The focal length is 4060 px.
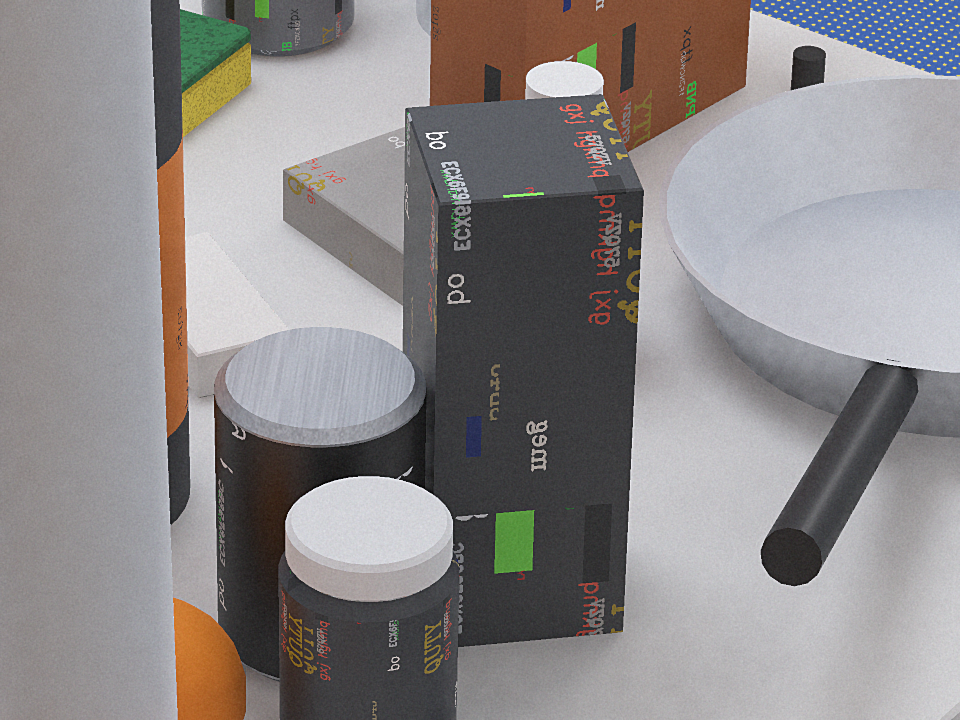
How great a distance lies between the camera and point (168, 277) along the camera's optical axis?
1.472 metres

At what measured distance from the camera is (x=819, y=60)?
1.812 m

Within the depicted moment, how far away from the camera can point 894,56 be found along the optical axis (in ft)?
10.579

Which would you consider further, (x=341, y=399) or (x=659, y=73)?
(x=659, y=73)

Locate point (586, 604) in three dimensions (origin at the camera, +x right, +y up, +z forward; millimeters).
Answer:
(38, -88, 1465)

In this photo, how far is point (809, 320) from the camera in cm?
165.4

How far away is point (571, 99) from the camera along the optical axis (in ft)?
4.686

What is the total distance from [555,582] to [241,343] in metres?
0.205

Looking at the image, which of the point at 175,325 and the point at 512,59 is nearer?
the point at 175,325

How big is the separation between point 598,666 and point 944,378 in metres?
0.193

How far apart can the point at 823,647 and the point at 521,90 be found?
333mm

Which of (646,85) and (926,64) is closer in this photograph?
(646,85)

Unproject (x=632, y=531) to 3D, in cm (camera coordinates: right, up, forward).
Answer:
(5.7, -6.5, 153.1)

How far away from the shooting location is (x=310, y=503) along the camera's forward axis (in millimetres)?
1353

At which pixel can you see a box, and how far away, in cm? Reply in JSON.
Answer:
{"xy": [526, 354], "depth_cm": 140.3}

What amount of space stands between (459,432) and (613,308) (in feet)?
0.230

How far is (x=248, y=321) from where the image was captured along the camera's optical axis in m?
1.613

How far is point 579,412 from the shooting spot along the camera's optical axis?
142.0cm
